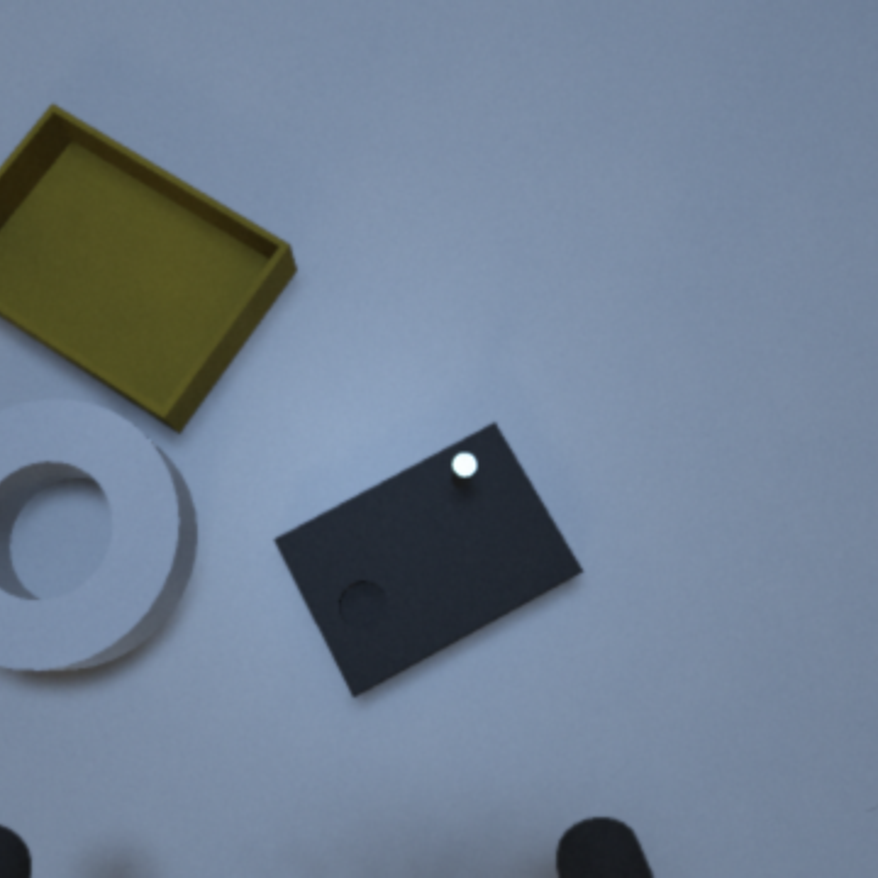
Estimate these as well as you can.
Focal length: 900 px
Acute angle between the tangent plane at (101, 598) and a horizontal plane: 0 deg
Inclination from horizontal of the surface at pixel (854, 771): 0 deg
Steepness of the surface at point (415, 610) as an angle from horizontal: 0 deg
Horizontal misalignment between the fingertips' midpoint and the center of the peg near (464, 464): 7.9 centimeters
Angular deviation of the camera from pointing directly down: 14 deg
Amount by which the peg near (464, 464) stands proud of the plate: 1.5 centimeters
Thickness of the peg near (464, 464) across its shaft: 0.5 centimeters
